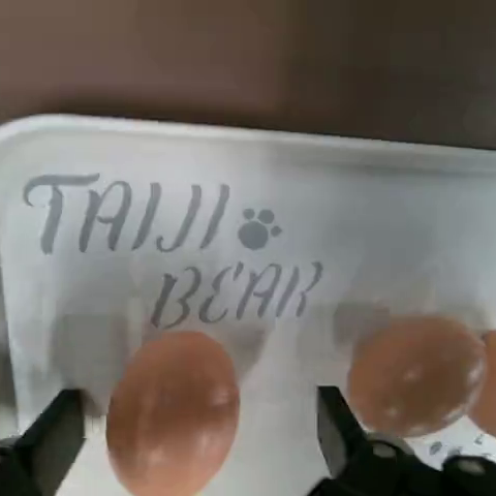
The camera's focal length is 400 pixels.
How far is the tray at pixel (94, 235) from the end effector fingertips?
Approx. 73 mm.
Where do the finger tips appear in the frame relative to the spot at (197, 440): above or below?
Above.
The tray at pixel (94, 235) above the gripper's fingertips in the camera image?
Yes.
